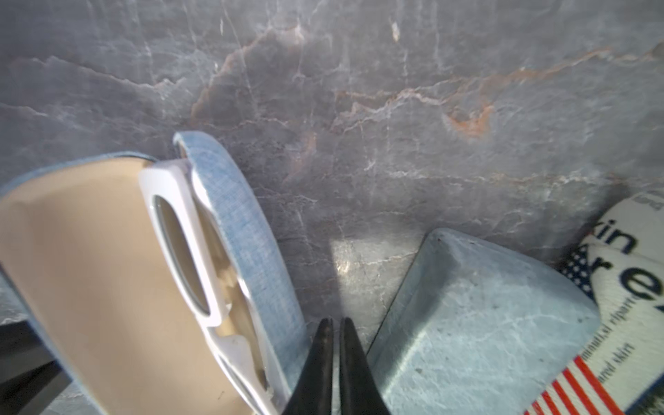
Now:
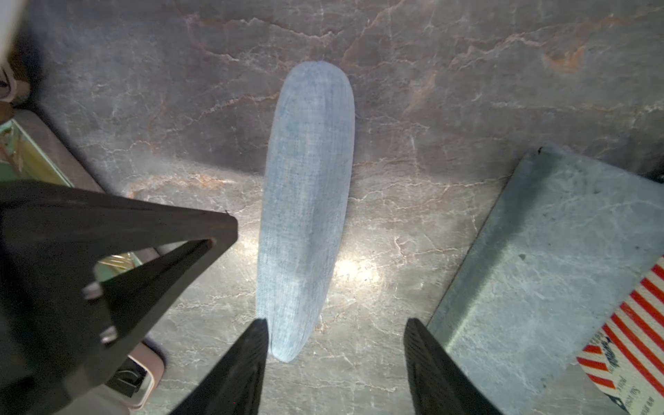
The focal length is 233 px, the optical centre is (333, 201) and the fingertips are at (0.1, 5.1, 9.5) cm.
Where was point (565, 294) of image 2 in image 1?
[468, 404]
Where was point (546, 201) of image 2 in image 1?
[440, 316]
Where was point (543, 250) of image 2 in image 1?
[441, 364]
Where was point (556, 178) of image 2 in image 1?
[450, 292]
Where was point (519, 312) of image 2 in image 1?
out of view
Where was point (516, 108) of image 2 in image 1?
[418, 178]
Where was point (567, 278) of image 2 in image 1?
[469, 389]
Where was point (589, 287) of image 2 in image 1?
[492, 397]
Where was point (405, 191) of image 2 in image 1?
[300, 271]
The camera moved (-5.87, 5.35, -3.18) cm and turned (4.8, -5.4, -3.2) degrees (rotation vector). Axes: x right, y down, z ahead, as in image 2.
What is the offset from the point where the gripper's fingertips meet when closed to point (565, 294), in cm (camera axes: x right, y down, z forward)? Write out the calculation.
Same point in image 1: (468, 404)
Lens distortion: small
Corrected for the turn = (468, 404) rotated by (-4.8, 5.4, 3.2) degrees = (499, 466)
Disparity in y = 466 - 294 = 172 px
Pixels from centre = 466 - 201 = 265 px
Depth = (focal length × move down - pixels from centre × move ahead) / disparity = (233 × 5.35 - 265 × (-3.18)) / 172 = (1246.55 - (-842.7)) / 172 = 2089.25 / 172 = 12.1 cm
Right of the camera ≈ 12.1 cm
Down from the camera ≈ 4.6 cm
Offset = (right, down, depth) - fingertips = (12.1, 4.6, 12.1) - (0.1, 5.1, 9.5) = (12.0, -0.5, 2.6) cm
Would closing now pinch that exact spot? no
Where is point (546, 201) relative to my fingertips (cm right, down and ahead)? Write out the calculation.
Same point in image 1: (440, 316)
Lens distortion: small
Corrected for the turn = (440, 316) rotated by (-4.8, 5.4, 3.2) degrees = (466, 355)
Disparity in y = 355 - 201 = 154 px
Pixels from centre = 355 - 201 = 154 px
Depth = (focal length × move down - pixels from centre × move ahead) / disparity = (233 × 5.35 - 154 × (-3.18)) / 154 = (1246.55 - (-489.72)) / 154 = 1736.27 / 154 = 11.3 cm
Right of the camera = (x - centre x) × depth / focal length = (546 - 333) × 11.3 / 233 = 10.3 cm
Down from the camera = (y - centre y) × depth / focal length = (201 - 201) × 11.3 / 233 = 0.0 cm
Offset = (right, down, depth) - fingertips = (10.3, 0.0, 11.3) - (0.1, 5.1, 9.5) = (10.2, -5.1, 1.8) cm
Would closing now pinch that exact spot? no
